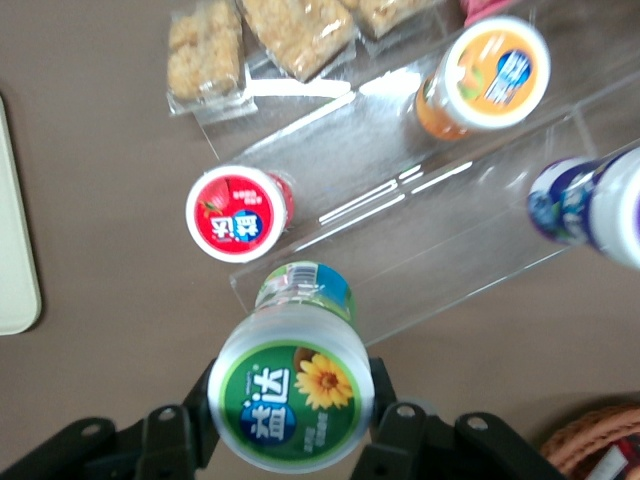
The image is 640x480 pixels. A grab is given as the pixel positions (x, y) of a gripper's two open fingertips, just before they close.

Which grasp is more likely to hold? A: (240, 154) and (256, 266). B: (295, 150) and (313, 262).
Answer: A

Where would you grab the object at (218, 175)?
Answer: [[231, 152], [264, 268]]

